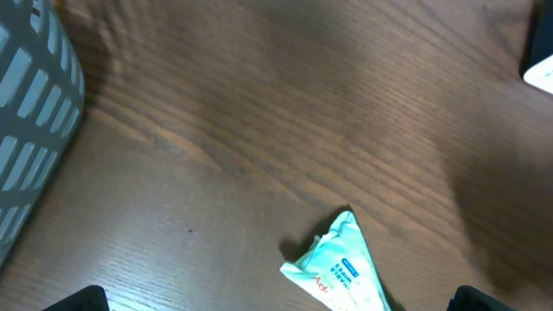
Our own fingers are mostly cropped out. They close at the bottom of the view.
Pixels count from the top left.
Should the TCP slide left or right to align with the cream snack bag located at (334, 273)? Right!
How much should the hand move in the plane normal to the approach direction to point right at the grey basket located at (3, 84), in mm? To center the grey basket located at (3, 84) on the tool axis, the gripper moves 103mm left and 46mm up.
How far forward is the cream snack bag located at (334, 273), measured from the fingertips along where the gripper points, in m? Around 0.146m to go.
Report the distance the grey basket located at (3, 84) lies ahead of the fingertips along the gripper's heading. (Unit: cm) 6.7cm more.
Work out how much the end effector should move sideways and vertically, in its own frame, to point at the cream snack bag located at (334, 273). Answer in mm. It's 46mm right and 112mm down in the gripper's frame.
